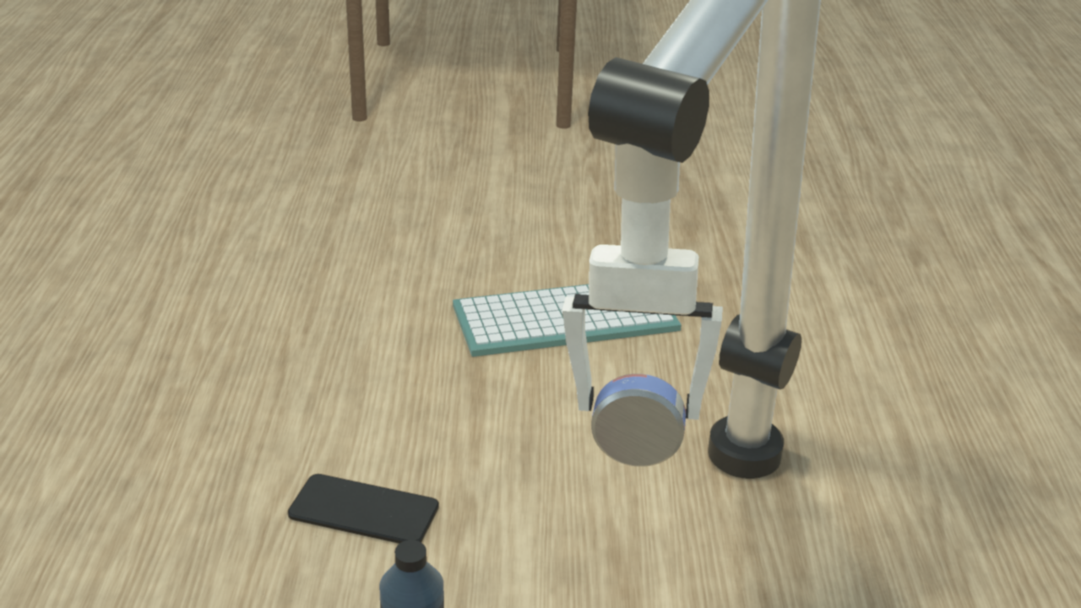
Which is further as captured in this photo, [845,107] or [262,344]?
[845,107]

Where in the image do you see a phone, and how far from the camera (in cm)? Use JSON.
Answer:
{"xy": [363, 509], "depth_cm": 141.6}

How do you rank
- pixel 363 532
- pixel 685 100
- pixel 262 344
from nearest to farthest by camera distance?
pixel 685 100 → pixel 363 532 → pixel 262 344

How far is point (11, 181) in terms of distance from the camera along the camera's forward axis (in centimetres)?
206.7

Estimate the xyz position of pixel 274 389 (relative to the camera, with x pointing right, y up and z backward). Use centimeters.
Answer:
(-34.5, -11.1, -161.3)

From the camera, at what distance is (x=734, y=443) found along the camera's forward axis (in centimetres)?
149.5

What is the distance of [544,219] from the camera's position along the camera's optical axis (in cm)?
201.8

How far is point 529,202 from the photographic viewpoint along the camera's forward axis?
206.7cm

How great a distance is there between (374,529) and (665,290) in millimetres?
517

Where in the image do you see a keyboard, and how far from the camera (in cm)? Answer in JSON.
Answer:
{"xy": [544, 321], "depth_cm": 173.8}

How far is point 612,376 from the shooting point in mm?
1662

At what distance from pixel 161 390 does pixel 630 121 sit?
0.882 m

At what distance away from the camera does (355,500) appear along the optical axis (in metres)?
1.429

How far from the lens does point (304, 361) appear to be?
5.474 feet

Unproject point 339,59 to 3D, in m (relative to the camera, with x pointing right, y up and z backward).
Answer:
(-0.412, 0.503, -2.561)

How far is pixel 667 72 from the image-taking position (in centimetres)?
97.6

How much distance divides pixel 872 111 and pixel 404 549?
1597 mm

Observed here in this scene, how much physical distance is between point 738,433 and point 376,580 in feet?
1.510

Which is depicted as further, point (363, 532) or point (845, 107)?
point (845, 107)
